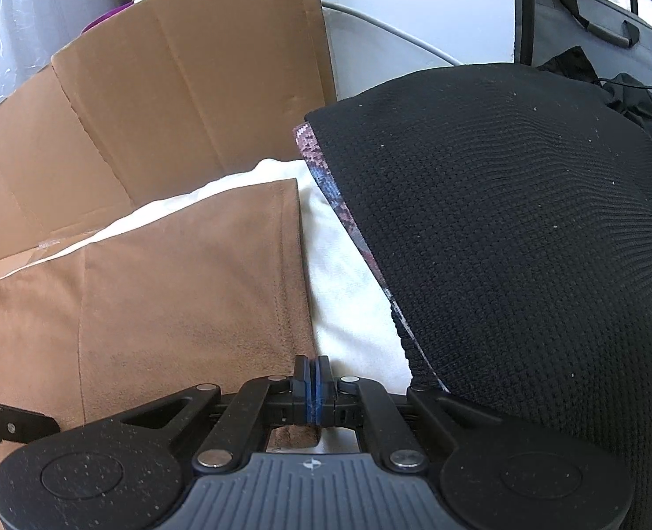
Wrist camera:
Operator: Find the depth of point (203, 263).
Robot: 0.217 m
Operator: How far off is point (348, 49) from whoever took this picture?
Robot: 0.243 m
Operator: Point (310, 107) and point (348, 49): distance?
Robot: 0.065 m
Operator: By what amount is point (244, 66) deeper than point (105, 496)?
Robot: 0.190 m
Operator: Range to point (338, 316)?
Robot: 0.174 m
